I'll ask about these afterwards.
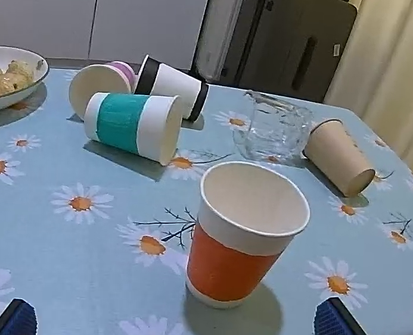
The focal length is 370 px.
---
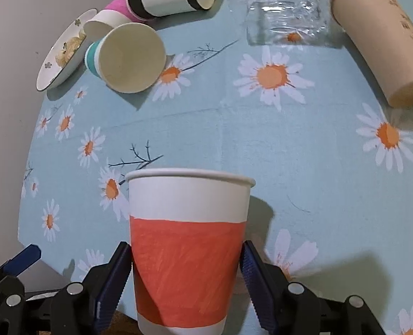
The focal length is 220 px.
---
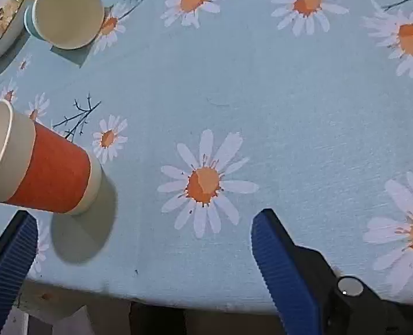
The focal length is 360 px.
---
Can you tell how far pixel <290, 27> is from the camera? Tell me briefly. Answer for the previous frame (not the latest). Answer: Approximately 17.1 cm.
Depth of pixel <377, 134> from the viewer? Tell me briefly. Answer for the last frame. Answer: That's 16.4 cm.
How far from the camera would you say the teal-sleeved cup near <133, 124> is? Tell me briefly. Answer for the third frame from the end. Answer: 35.9 cm from the camera.
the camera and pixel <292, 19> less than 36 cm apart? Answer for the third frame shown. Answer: yep
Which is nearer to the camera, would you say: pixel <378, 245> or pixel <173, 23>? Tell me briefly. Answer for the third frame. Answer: Closer: pixel <378, 245>
